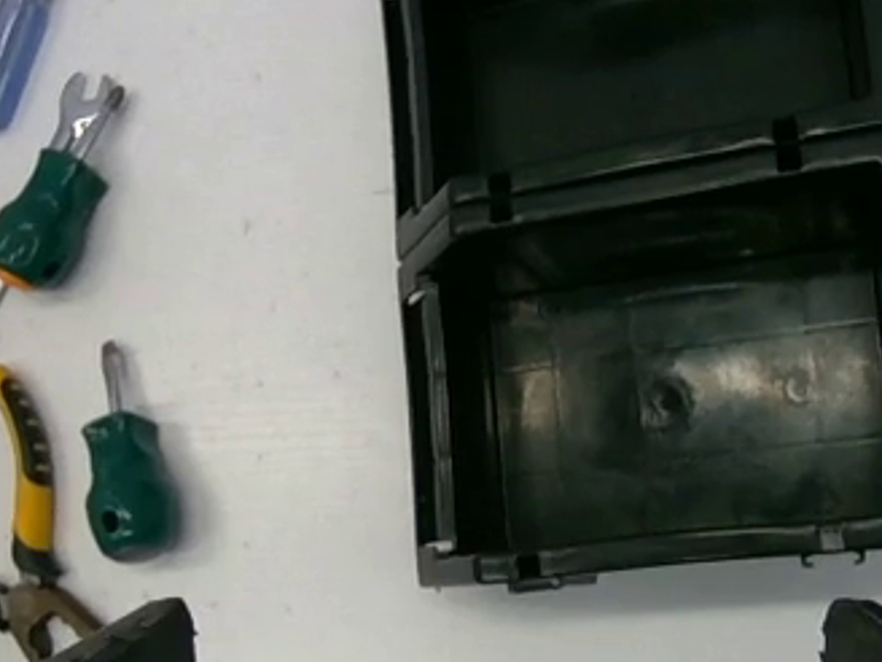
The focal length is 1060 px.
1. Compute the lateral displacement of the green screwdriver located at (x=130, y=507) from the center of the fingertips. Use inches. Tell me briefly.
5.8 in to the left, approximately.
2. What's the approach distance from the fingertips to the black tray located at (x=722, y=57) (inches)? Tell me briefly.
11.5 in ahead.
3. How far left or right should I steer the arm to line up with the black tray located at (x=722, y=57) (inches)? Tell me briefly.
Probably 3.2 in to the right.
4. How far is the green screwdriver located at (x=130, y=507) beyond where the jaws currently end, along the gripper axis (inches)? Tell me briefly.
Estimated 7.1 in.
